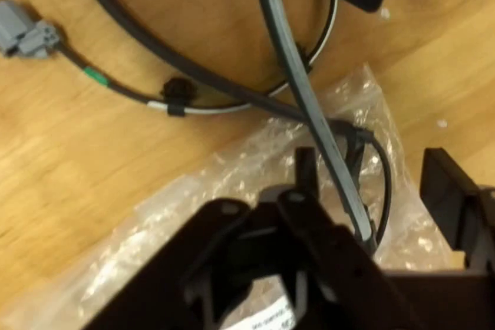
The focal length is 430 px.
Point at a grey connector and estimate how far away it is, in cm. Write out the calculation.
Position in the image: (26, 38)
Edges: (1, 53), (27, 13)
Size in the image = sqrt((27 - 1)**2 + (53 - 13)**2) = 48 px
Actual size ~ 2.6 cm
Depth = focal length * actual size / size in the image = 430 * 2.6 / 48 = 23.3 cm
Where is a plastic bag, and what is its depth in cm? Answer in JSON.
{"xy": [52, 312], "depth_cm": 28.0}
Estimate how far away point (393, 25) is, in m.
0.264
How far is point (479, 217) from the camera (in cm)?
11.9
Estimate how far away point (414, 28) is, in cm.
26.5
